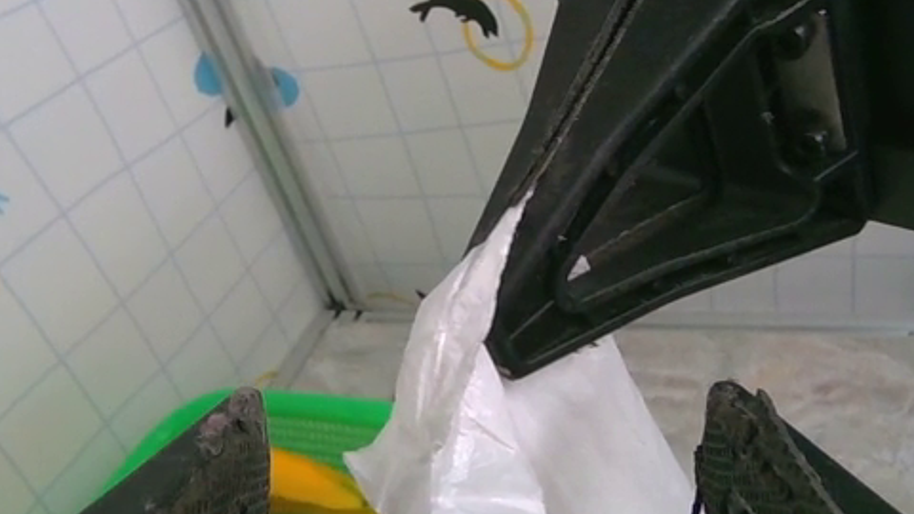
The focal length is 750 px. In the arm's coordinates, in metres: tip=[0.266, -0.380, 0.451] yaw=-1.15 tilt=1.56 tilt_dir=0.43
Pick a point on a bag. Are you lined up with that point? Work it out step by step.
Bag: at (534, 497)
Going straight down, the gripper lands at: (490, 441)
Gap right in the picture ≈ 0.003 m
Gap up in the picture ≈ -0.003 m
Picture right, in the arm's axes = (cos(yaw), sin(yaw)) = (cos(-1.15), sin(-1.15)) = (0.408, -0.913)
Picture up, in the arm's axes = (-sin(yaw), cos(yaw)) = (0.913, 0.408)
Move = gap right * picture right + gap up * picture up = 0.003 * (0.408, -0.913) + (-0.003) * (0.913, 0.408) = (-0.002, -0.004) m
Target = tip + move = (0.266, -0.380) + (-0.002, -0.004) = (0.264, -0.384) m
Distance to move = sqrt((-0.002)^2 + (-0.004)^2) = 0.004 m
Lined up (within 0.02 m)? 0.004 < 0.02, so yes
